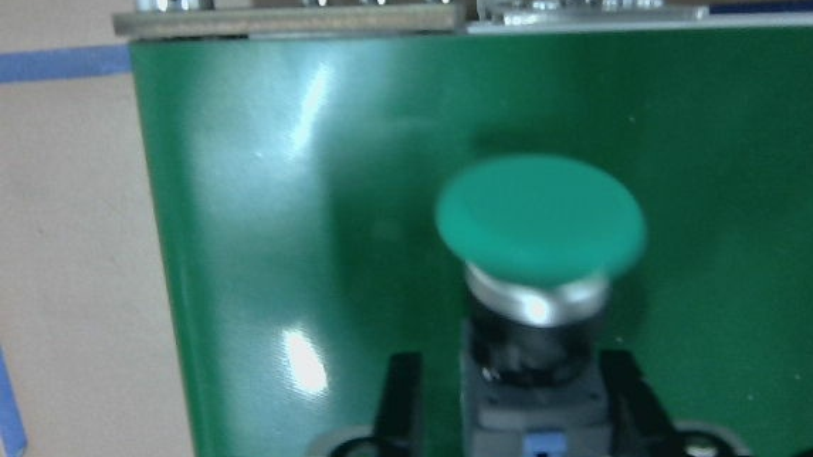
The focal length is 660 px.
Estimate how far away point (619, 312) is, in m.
0.168
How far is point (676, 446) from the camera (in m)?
0.112
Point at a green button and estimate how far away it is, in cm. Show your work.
Position in the image: (534, 219)
Endpoints: (436, 221), (643, 221)
Span in the image = 643 - 436 = 207 px
Real span ≈ 3.9 cm
Distance = focal length · real span / span in the image = 660 · 3.9 / 207 = 12.4 cm
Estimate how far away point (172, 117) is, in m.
0.154
